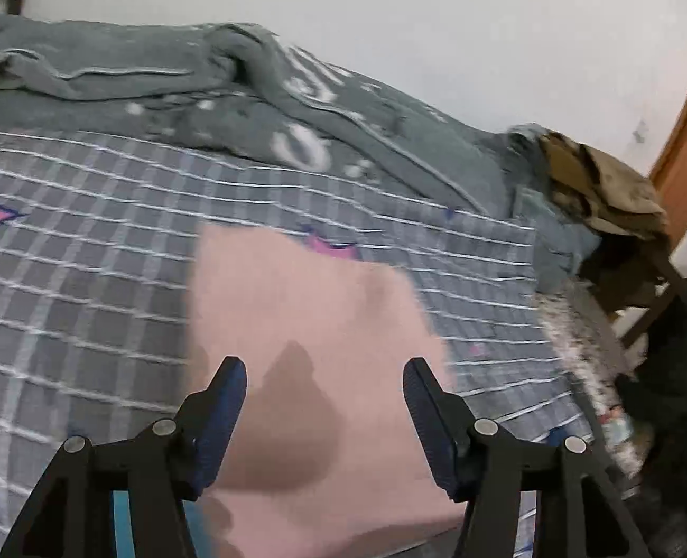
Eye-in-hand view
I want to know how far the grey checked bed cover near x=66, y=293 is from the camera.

0.191 m or so.

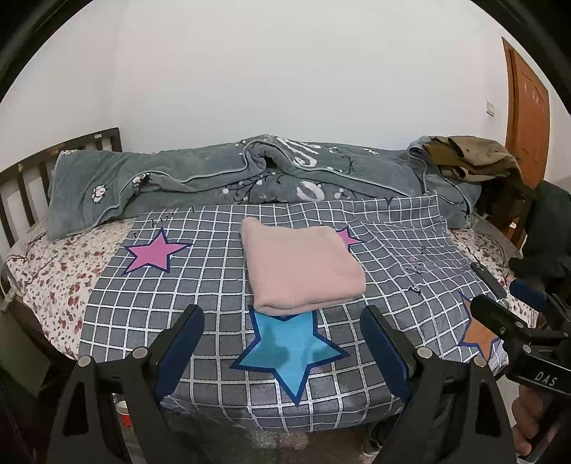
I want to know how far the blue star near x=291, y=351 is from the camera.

0.300 m or so.

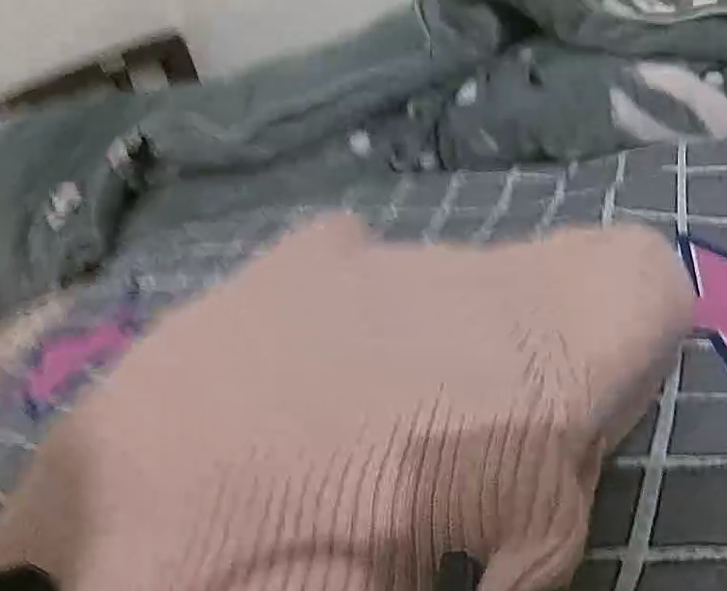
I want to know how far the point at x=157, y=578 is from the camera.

0.124 m or so.

